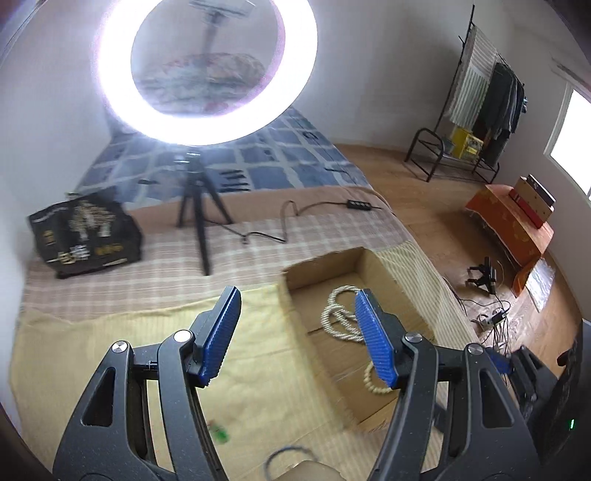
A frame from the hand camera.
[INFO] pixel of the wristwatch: not in this picture
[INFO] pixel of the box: (380, 286)
